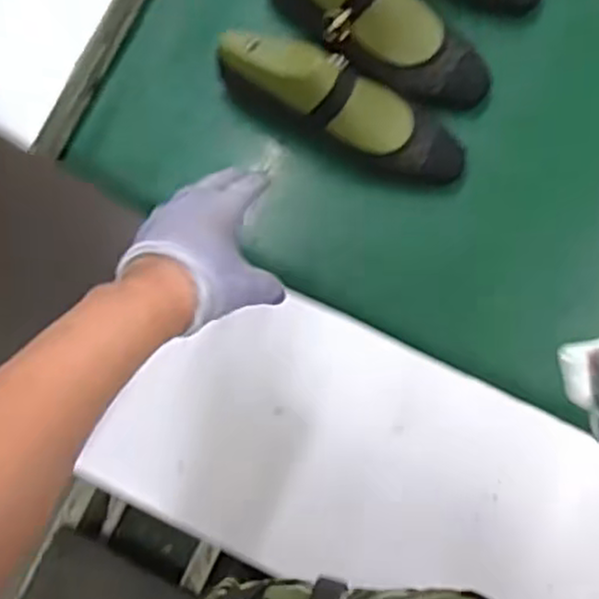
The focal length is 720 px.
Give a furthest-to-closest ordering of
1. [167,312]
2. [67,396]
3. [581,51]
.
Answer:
[581,51]
[167,312]
[67,396]

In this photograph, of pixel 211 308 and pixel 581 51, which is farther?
pixel 581 51

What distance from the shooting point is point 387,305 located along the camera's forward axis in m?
0.80

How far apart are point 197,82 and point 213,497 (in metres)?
0.46

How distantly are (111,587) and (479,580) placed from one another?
70.8 cm

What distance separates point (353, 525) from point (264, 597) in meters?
0.14

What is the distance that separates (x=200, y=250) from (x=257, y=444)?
0.23 meters

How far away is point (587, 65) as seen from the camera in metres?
0.79

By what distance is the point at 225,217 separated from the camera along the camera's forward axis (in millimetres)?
553

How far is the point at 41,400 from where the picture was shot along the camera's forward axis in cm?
42.4

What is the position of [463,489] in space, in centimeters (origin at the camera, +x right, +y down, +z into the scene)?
(15.5, 18.0, 65.3)

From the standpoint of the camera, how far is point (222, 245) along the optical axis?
542 millimetres

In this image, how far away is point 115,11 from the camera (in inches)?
32.33

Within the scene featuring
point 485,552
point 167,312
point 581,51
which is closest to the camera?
point 167,312

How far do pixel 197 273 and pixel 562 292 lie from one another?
1.508ft

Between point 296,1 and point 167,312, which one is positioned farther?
point 296,1

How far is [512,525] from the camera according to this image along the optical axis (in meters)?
0.63

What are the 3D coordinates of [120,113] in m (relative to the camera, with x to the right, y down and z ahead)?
(-0.194, -0.199, 0.827)

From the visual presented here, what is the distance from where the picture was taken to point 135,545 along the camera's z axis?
3.971 ft

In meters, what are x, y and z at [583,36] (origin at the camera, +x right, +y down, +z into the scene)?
(0.305, -0.277, 0.790)

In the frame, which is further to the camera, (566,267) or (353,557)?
(566,267)

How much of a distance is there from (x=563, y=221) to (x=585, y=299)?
0.09 metres

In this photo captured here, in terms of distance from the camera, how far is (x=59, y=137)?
80.1 cm
